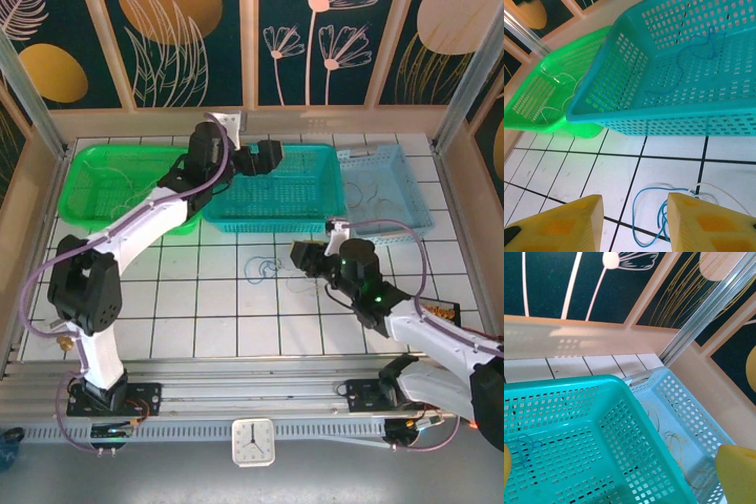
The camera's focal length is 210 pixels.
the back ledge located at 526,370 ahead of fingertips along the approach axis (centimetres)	32.6
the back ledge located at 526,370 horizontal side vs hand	left
